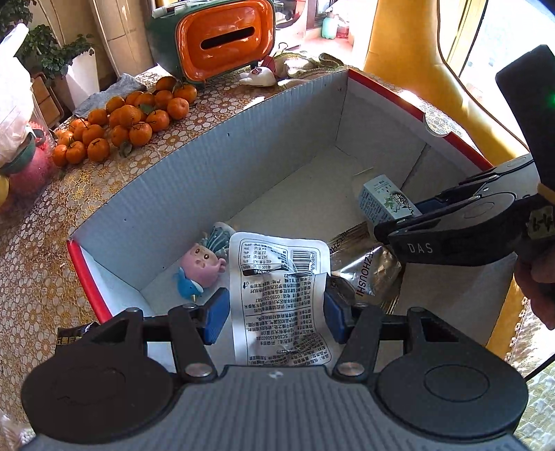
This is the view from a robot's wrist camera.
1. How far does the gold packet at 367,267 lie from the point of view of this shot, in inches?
~7.2 in
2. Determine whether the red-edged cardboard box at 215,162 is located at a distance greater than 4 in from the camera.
yes
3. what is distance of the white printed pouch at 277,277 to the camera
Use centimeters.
~15.6 cm
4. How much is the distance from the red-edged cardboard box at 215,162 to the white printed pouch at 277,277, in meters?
~0.096 m
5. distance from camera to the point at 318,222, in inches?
~9.9 in
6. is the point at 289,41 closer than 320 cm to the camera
yes
